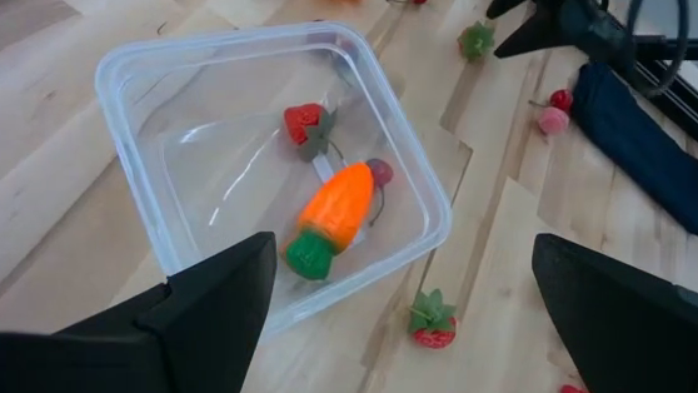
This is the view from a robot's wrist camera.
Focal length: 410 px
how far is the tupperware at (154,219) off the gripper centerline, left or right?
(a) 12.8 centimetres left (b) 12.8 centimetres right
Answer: (a) 12.8 centimetres left
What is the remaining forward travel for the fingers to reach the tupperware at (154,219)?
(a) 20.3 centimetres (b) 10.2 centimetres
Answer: (b) 10.2 centimetres
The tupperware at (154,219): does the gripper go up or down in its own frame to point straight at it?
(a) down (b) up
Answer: (a) down
